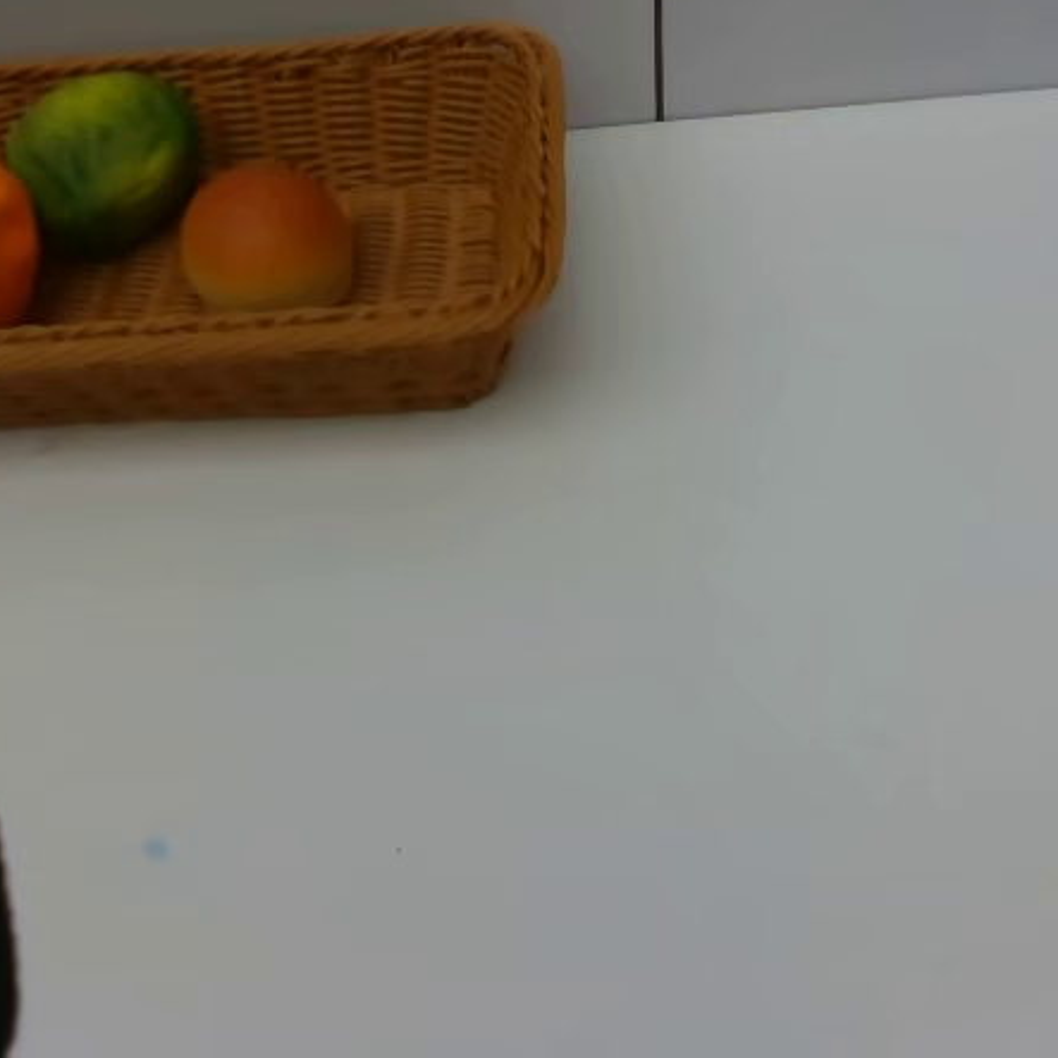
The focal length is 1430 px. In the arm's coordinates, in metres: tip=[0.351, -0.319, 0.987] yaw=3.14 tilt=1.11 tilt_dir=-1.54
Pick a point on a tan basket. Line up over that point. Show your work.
Tan basket: at (218, 366)
Spot straight below the gripper: below the picture
Error right in the picture ≈ -0.119 m
Error up in the picture ≈ 0.316 m
Picture right, in the arm's axes = (cos(yaw), sin(yaw)) = (cos(3.14), sin(3.14)) = (-1.000, 0.002)
Picture up, in the arm's axes = (-sin(yaw), cos(yaw)) = (-0.002, -1.000)
Move = error right × picture right + error up × picture up = -0.119 × (-1.000, 0.002) + 0.316 × (-0.002, -1.000) = (0.118, -0.316) m
New position = tip + move = (0.351, -0.319) + (0.118, -0.316) = (0.469, -0.635) m
Distance to move = √(0.118² + (-0.316)²) = 0.337 m
Lined up to begin with (within 0.02 m)? 0.337 ≥ 0.02, so no
